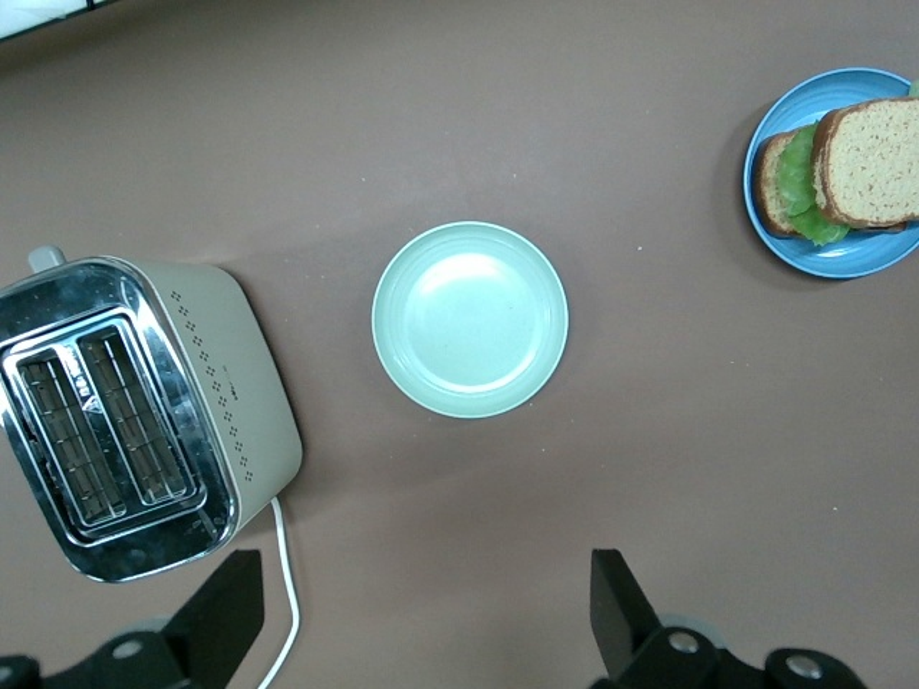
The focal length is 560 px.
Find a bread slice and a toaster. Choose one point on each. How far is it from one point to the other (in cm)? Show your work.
Bread slice: pixel (866, 142), depth ~ 48.4 cm
Toaster: pixel (148, 419), depth ~ 44.0 cm
Difference in the image plane ~ 64.9 cm
Depth difference = 48.4 - 44.0 = 4.4 cm
Total distance = sqrt(difference in the image plane**2 + depth difference**2) = sqrt(64.9**2 + 4.4**2) = 65.0 cm
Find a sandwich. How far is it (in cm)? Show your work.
Pixel: (837, 175)
Edges: (829, 112), (851, 231)
Apparent size = sqrt((851 - 829)**2 + (231 - 112)**2) = 121 px
Real size ~ 10.7 cm
Depth = focal length * real size / apparent size = 560 * 10.7 / 121 = 49.5 cm
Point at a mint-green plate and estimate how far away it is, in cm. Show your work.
Pixel: (470, 307)
Edges: (372, 319), (567, 319)
Apparent size = 567 - 372 = 195 px
Real size ~ 19.8 cm
Depth = focal length * real size / apparent size = 560 * 19.8 / 195 = 56.9 cm
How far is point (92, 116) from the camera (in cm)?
57.6
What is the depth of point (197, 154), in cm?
57.7
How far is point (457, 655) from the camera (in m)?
0.63
